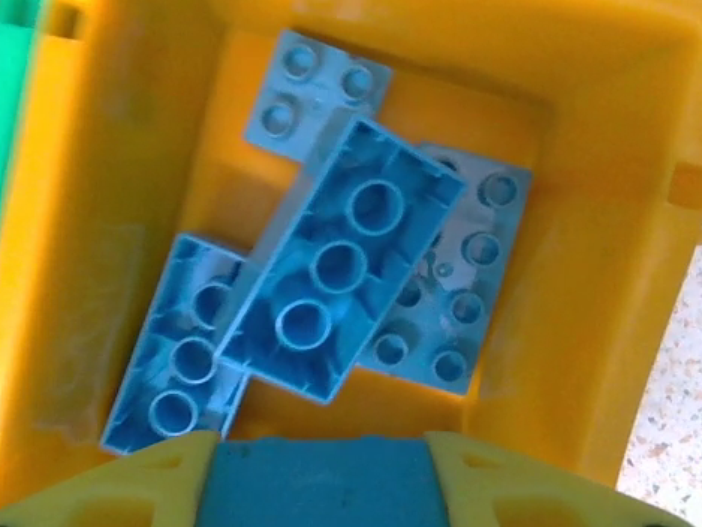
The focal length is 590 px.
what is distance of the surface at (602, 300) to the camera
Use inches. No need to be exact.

Around 5 inches.

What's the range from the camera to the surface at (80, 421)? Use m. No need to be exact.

Depth: 0.14 meters.

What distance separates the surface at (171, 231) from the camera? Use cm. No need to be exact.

The camera is 17 centimeters from the surface at (171, 231).

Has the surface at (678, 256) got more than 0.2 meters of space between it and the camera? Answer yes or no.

No

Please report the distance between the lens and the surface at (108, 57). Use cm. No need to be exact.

I'd estimate 11 centimeters.

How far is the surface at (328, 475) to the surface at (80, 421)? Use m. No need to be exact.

Approximately 0.09 meters.

